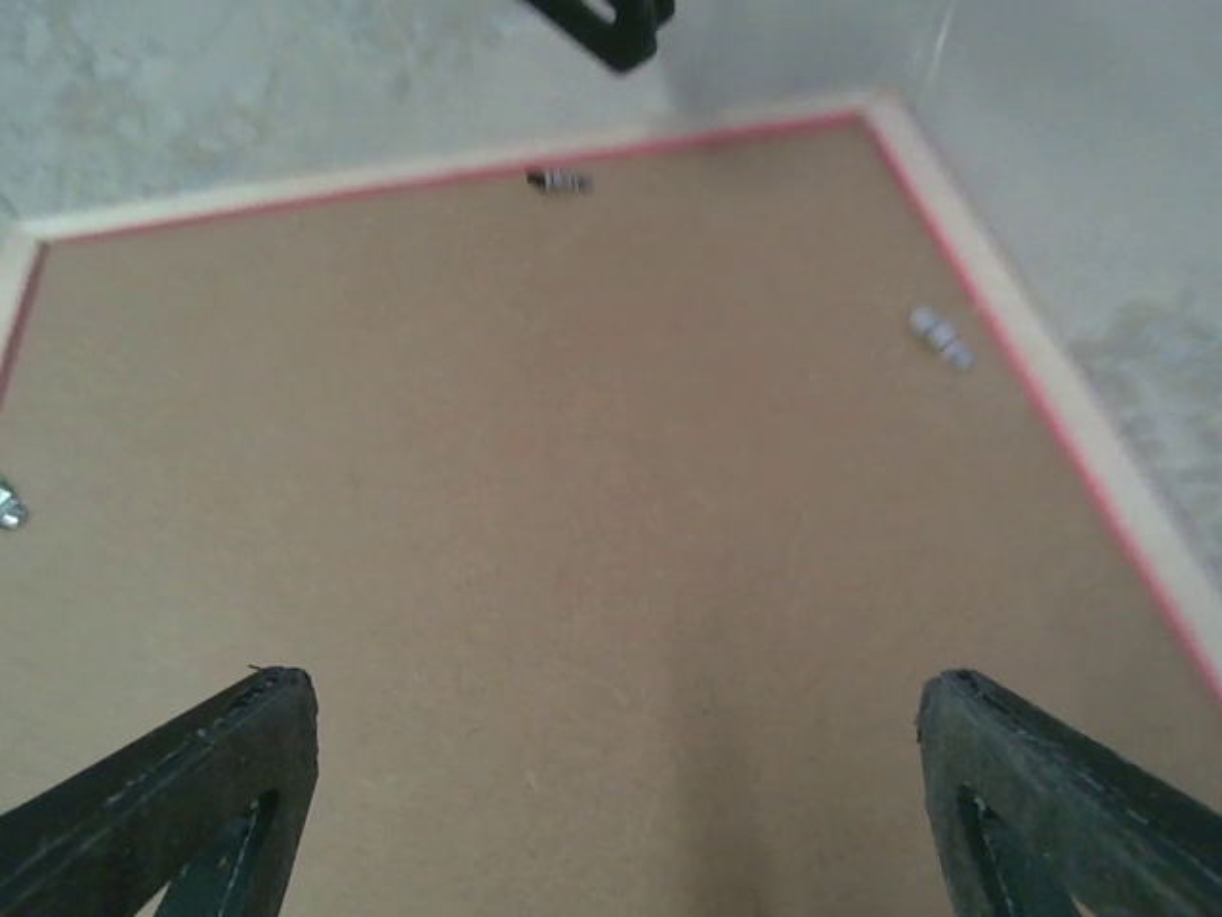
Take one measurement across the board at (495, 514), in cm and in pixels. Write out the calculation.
Real span: about 31.5 cm
Endpoints: (31, 514), (1154, 514)
Span in the image = 1154 - 31 = 1123 px
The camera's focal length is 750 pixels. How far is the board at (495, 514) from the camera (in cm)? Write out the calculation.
Distance from the camera = focal length * real span / span in the image = 750 * 31.5 / 1123 = 21.0 cm
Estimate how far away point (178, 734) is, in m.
0.074
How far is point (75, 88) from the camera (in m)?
0.338
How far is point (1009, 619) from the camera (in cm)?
18.9
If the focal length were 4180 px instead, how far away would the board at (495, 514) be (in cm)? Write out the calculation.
Distance from the camera = focal length * real span / span in the image = 4180 * 31.5 / 1123 = 117.2 cm
